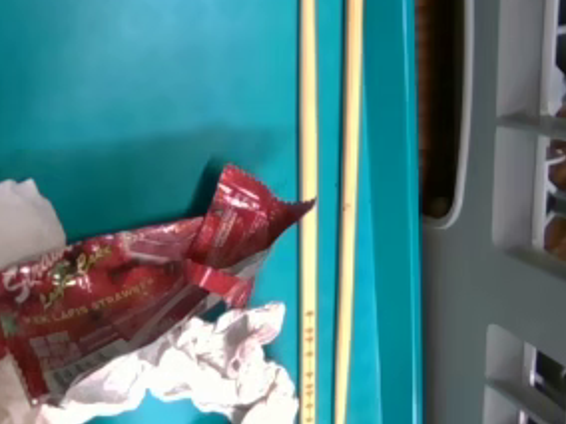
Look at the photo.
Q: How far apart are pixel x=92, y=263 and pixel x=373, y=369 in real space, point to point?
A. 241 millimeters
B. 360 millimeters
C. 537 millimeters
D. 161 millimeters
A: D.
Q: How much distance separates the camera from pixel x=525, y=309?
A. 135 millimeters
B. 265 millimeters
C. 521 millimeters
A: B.
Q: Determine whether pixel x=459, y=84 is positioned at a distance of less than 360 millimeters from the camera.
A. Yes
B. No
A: A.
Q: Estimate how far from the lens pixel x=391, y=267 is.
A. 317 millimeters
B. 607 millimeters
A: A.
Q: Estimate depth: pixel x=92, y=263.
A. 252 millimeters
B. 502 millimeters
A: A.
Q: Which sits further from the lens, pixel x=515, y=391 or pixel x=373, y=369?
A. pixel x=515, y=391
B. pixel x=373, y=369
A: B.
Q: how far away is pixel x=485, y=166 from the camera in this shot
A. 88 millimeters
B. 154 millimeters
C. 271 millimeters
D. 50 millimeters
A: C.
